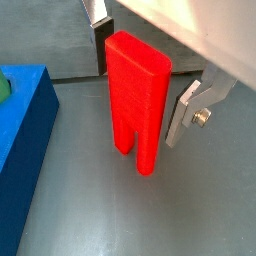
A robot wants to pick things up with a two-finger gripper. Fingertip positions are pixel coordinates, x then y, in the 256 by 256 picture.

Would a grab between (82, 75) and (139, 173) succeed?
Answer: No

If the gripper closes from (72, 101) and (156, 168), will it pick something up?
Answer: No

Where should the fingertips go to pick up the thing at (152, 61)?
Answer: [[101, 73], [180, 122]]

